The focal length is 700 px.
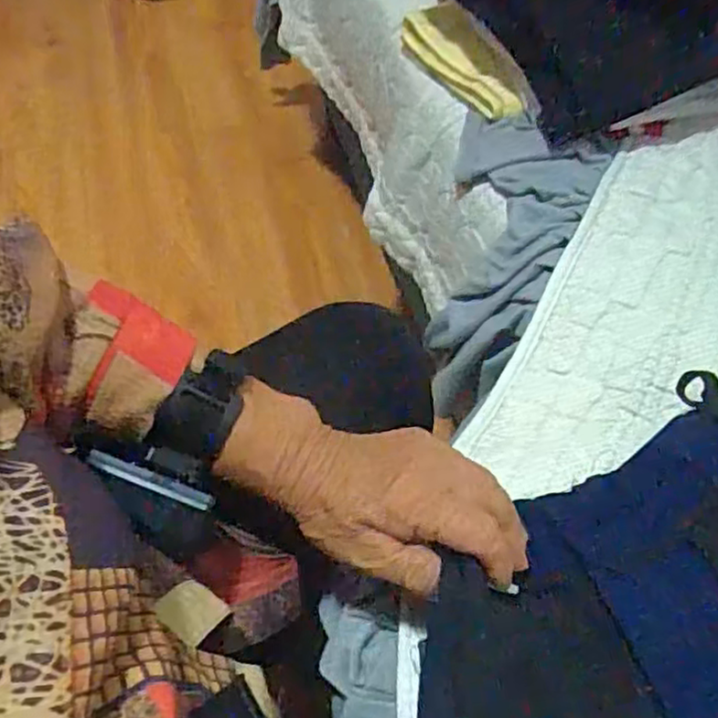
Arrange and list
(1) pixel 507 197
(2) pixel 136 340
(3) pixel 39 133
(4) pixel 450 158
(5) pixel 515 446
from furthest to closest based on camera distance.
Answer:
(3) pixel 39 133, (4) pixel 450 158, (1) pixel 507 197, (5) pixel 515 446, (2) pixel 136 340

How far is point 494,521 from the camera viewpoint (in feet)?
1.095

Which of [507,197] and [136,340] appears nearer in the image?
[136,340]

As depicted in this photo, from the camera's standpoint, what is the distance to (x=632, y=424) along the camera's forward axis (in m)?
0.486

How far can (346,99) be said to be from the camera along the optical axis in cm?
92.1

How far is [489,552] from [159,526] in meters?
0.170

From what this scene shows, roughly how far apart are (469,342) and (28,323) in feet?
1.181

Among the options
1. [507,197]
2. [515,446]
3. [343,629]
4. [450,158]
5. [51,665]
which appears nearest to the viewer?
[51,665]

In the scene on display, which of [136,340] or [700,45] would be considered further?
[700,45]

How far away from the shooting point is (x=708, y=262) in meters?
0.557

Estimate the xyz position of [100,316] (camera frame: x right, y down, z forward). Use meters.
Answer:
(-0.122, -0.020, 0.335)

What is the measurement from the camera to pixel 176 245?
5.169 ft

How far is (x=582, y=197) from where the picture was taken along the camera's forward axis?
0.584 meters

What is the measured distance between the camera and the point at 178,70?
4.735 ft

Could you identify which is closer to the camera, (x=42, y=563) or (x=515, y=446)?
(x=42, y=563)

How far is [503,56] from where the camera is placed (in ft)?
2.115

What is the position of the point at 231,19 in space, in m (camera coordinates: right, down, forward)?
(-0.245, -0.653, 1.395)

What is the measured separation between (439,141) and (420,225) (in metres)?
0.084

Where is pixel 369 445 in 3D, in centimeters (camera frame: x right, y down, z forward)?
(0.6, 4.8, 37.9)

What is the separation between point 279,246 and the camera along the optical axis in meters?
1.542

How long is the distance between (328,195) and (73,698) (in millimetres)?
1306

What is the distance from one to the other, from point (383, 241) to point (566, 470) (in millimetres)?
423

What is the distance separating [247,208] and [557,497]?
1214 mm
